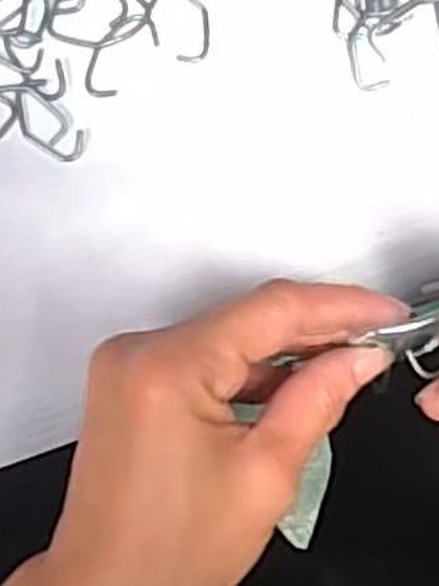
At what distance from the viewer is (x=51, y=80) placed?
317mm

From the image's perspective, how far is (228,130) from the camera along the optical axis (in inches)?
12.80

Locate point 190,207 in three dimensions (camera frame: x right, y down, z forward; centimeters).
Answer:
(-1.1, -3.1, 31.8)

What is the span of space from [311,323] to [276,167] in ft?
0.306

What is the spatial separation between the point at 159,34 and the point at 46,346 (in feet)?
0.401

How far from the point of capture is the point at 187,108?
0.324 metres

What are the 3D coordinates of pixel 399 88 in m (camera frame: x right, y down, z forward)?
(0.067, -0.076, 0.334)

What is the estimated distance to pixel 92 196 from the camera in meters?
0.314

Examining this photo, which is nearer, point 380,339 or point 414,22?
point 380,339

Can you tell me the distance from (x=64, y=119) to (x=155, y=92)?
35mm

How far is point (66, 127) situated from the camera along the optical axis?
0.316 metres

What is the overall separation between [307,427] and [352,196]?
0.104 m

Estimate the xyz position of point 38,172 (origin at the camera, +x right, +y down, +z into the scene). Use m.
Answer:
(-0.065, -0.043, 0.313)

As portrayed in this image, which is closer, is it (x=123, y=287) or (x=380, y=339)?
(x=380, y=339)

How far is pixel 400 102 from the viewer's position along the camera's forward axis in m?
0.334

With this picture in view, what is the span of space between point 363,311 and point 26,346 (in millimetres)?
118

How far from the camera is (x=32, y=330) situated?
11.99 inches

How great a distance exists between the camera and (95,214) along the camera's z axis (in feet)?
1.027

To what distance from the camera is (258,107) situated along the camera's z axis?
1.076 feet

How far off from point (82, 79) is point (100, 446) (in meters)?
0.144
